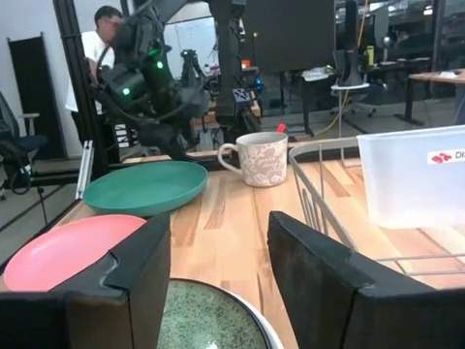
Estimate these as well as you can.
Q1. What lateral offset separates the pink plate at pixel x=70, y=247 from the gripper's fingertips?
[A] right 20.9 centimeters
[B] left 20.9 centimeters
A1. B

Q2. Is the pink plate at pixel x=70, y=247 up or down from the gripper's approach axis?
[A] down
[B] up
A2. A

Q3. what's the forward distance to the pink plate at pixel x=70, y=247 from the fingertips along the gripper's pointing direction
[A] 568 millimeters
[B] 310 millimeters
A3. B

